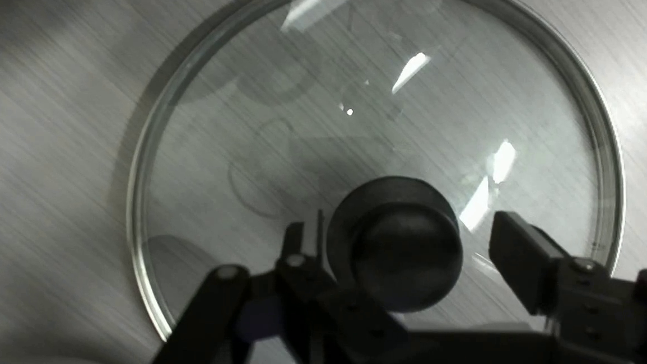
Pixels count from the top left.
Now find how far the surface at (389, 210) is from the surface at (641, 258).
16.9 cm
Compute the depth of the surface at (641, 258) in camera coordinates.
22.6 cm
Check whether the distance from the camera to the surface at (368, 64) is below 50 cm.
Yes
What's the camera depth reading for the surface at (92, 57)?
19.6 cm
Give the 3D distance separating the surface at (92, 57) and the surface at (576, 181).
25.1 cm
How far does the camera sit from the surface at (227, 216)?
21.1 cm
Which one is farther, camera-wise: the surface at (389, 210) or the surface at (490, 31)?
The surface at (490, 31)
